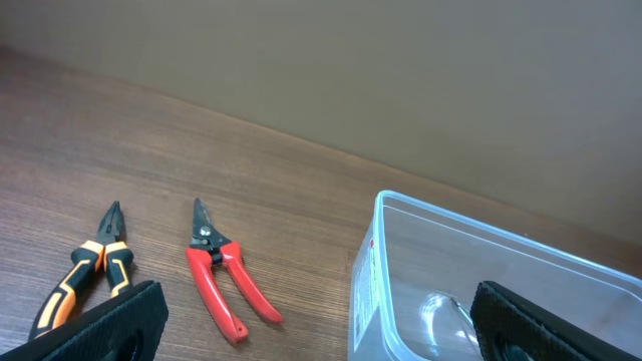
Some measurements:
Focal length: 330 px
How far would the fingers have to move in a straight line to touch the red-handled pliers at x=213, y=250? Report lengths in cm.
The gap between the jaw tips and the red-handled pliers at x=213, y=250 is about 23.9 centimetres.

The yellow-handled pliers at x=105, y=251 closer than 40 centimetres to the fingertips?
yep

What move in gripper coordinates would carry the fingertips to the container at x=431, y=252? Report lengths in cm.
Using the gripper's own axes, the move from the fingertips to the container at x=431, y=252 is 11.8 centimetres right, 15.0 centimetres down and 21.0 centimetres forward.

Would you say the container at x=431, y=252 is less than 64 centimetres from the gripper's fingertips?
yep

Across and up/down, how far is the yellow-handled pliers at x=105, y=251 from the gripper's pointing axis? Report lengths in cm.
The in-plane displacement from the gripper axis to the yellow-handled pliers at x=105, y=251 amounts to 17.4 centimetres left and 9.3 centimetres down.

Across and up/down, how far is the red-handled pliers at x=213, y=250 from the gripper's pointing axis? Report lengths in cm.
In the end effector's frame, pointing the fingers straight at the red-handled pliers at x=213, y=250 calls for a shift of 10.3 centimetres left and 12.2 centimetres down.

